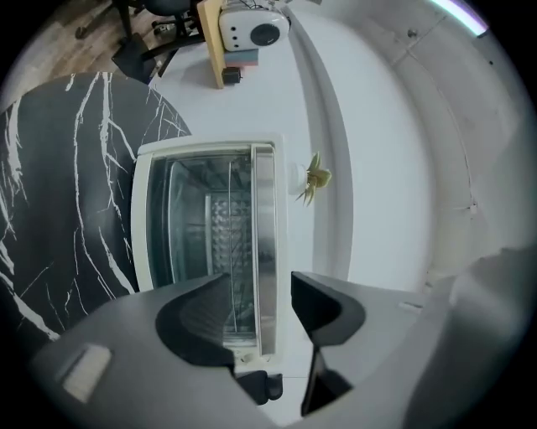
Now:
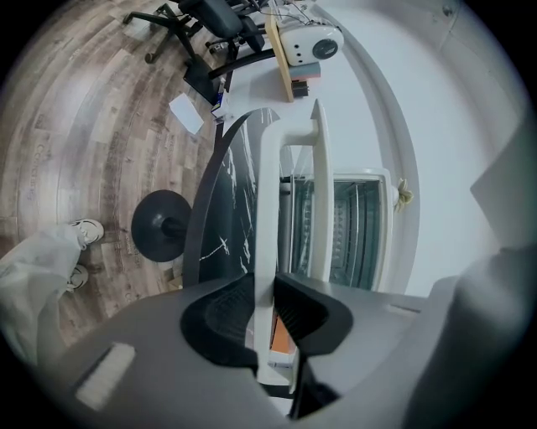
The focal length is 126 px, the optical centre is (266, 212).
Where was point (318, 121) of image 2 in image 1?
moved
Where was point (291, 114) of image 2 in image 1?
[217, 100]
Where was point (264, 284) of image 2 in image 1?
moved
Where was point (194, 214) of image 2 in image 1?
moved
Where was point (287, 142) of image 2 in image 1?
moved
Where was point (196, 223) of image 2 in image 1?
moved
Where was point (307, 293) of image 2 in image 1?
on the gripper
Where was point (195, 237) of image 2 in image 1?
moved
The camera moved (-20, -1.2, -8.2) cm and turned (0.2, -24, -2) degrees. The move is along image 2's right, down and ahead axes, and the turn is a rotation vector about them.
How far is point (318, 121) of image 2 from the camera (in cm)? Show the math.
Match in image 1: it moved, so can't triangulate
Depth by eye ≈ 9.7 cm
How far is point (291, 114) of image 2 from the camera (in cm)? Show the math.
Match in image 1: (217, 100)
Lens distortion: too large to triangulate
Depth by eye ≈ 82.0 cm
